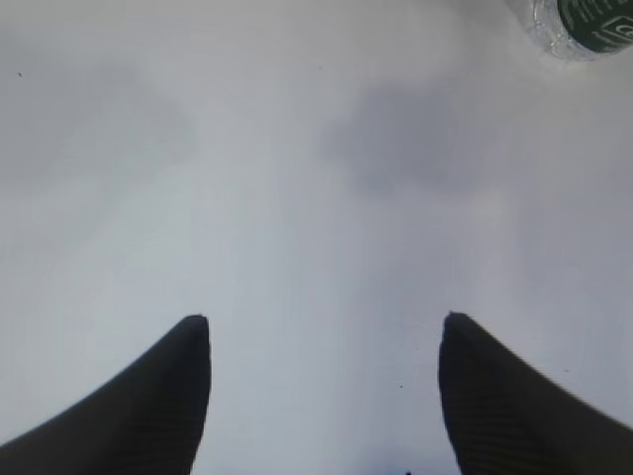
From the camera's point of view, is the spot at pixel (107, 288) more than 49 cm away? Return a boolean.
False
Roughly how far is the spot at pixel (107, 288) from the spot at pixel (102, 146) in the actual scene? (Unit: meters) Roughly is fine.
0.08 m
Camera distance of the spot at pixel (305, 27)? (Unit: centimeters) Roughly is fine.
28 cm
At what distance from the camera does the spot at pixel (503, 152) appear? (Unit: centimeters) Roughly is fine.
30 cm
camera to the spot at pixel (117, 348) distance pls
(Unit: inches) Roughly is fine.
11 in
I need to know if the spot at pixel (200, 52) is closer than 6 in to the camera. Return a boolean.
False
